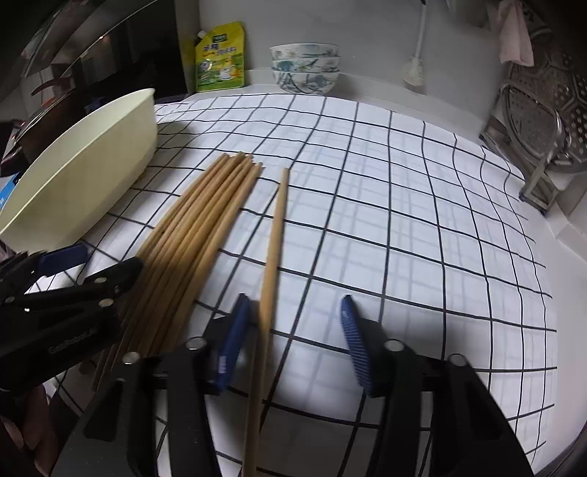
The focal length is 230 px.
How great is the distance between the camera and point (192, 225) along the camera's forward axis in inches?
6.03

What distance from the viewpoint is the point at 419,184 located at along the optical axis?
197 mm

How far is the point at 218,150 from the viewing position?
22.4 centimetres

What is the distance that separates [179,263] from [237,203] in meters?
0.066

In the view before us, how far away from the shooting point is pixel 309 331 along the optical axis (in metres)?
0.119

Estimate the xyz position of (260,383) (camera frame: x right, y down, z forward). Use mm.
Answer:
(-18, 69, 101)

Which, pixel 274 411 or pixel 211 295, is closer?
pixel 274 411

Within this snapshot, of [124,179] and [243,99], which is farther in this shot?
[243,99]

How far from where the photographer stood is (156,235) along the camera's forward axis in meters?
0.148

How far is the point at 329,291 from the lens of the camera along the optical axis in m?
0.133

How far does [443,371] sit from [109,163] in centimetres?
26.6

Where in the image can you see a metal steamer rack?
[547, 121]

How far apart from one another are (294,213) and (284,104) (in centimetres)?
21.5

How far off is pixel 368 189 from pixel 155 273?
18.2 cm

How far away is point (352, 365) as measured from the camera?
108mm

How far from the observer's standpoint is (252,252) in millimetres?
149

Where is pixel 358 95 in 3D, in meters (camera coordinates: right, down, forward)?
(0.131, -0.315, 0.368)

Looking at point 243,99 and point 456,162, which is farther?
point 243,99
